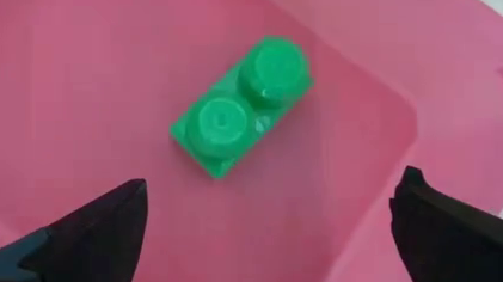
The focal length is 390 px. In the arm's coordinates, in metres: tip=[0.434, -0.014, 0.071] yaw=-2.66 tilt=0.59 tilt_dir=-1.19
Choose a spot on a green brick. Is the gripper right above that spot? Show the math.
Green brick: pixel (241, 108)
Where the gripper would land: (240, 202)
Offset right in the image ≈ -0.003 m
Offset up in the image ≈ 0.034 m
Image right, in the arm's axes = (cos(yaw), sin(yaw)) = (cos(-2.66), sin(-2.66)) = (-0.886, -0.463)
Image up, in the arm's axes = (-sin(yaw), cos(yaw)) = (0.463, -0.886)
Move = offset right × image right + offset up × image up = -0.003 × (-0.886, -0.463) + 0.034 × (0.463, -0.886) = (0.018, -0.029) m
Target = tip + move = (0.434, -0.014) + (0.018, -0.029) = (0.452, -0.043) m
Distance to move = √(0.018² + (-0.029)²) = 0.034 m
Lined up (within 0.02 m)? 0.034 ≥ 0.02, so no
